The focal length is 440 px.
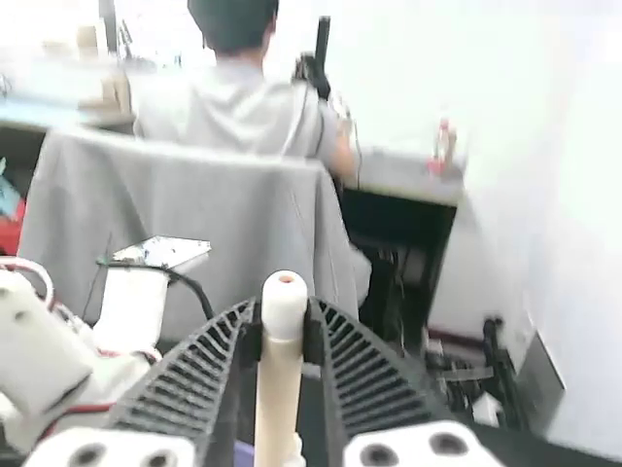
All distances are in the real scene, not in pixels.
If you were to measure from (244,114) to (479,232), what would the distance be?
1.112 m

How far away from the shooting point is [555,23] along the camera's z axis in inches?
53.72

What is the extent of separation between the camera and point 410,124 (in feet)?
5.530

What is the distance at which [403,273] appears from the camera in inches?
61.54

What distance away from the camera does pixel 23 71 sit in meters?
1.995

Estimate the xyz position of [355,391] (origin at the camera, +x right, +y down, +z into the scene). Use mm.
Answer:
(10, 34, 93)

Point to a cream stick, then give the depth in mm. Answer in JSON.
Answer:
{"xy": [277, 390], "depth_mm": 134}

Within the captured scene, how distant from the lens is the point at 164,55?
194.0cm

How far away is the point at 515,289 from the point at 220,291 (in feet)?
4.178

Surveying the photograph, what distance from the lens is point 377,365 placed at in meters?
0.099

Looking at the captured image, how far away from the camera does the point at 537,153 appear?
145.4 centimetres

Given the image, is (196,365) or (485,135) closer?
(196,365)

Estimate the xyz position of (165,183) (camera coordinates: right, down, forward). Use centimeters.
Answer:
(-21.0, -6.9, 66.0)

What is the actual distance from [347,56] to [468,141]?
559 millimetres

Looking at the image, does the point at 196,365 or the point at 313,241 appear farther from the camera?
the point at 313,241

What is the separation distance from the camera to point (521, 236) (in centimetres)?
153.2

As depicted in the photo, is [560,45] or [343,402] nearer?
[343,402]

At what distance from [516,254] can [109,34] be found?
1946 millimetres
